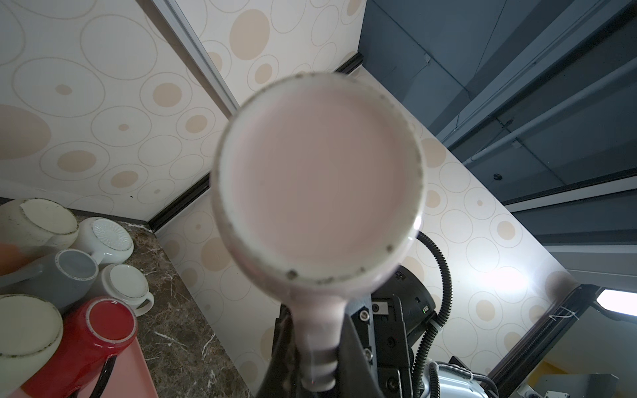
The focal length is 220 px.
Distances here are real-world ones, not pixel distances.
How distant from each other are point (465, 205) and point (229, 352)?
0.880 meters

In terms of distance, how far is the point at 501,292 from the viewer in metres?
0.691

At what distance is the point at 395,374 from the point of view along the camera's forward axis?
146 mm

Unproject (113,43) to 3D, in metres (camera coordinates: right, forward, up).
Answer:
(-0.332, 0.365, 0.239)

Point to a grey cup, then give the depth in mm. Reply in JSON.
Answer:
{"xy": [69, 272], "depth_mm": 294}

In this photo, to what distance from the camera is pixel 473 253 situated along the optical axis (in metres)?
0.715

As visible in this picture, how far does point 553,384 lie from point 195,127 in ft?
3.971

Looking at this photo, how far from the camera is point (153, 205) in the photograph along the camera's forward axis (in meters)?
0.713

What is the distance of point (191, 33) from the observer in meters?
0.394

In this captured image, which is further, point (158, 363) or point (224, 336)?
point (224, 336)

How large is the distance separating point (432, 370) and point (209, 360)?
0.510m

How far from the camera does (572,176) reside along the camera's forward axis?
2.336 meters

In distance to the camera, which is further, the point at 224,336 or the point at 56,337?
the point at 224,336

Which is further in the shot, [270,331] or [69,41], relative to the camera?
[270,331]

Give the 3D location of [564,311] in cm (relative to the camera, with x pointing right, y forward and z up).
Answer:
(73.0, 65.2, -30.7)

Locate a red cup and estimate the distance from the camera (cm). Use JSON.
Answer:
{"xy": [100, 331], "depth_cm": 29.7}

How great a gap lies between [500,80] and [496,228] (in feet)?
6.504

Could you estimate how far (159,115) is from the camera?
0.508 m

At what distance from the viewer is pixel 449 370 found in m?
0.337
